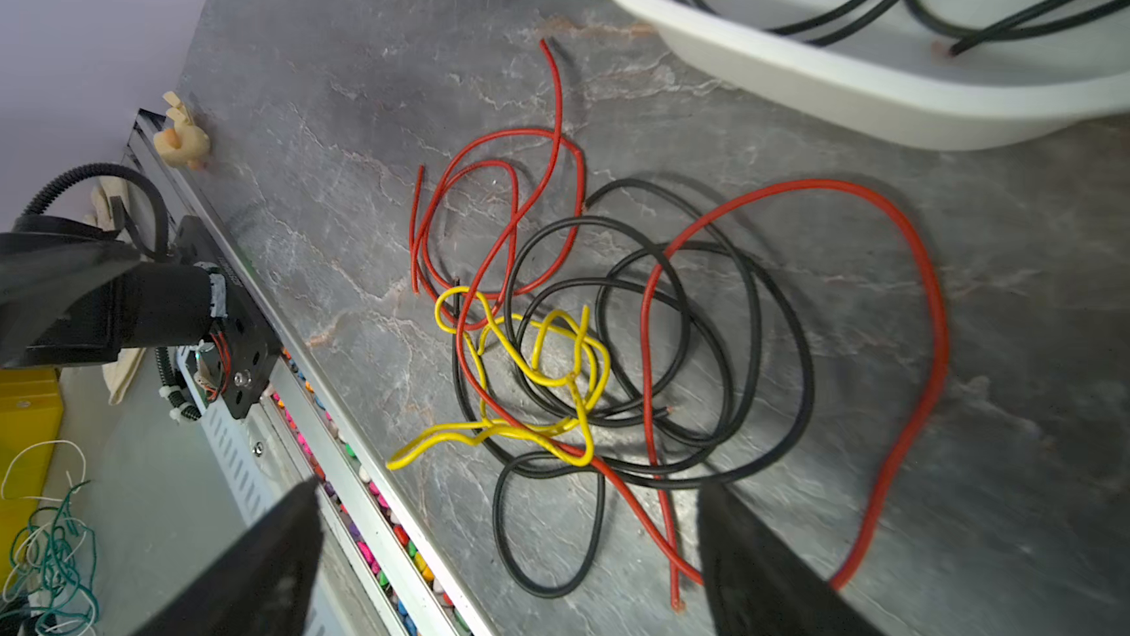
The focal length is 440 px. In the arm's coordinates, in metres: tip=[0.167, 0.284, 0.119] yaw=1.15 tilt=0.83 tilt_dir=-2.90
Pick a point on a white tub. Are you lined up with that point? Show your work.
White tub: at (996, 96)
Going straight down, the gripper lands at: (638, 425)
Gap right in the picture ≈ 0.094 m
Gap up in the picture ≈ 0.077 m
Picture right, in the arm's axes = (cos(yaw), sin(yaw)) = (cos(1.15), sin(1.15)) = (0.408, 0.913)
Picture up, in the arm's axes = (-sin(yaw), cos(yaw)) = (-0.913, 0.408)
Move = gap right × picture right + gap up × picture up = 0.094 × (0.408, 0.913) + 0.077 × (-0.913, 0.408) = (-0.032, 0.117) m
Goal = tip + move = (0.167, 0.284) + (-0.032, 0.117) = (0.135, 0.401) m
Length of the move = √((-0.032)² + 0.117²) = 0.121 m
Lined up (within 0.02 m)? 0.121 ≥ 0.02, so no
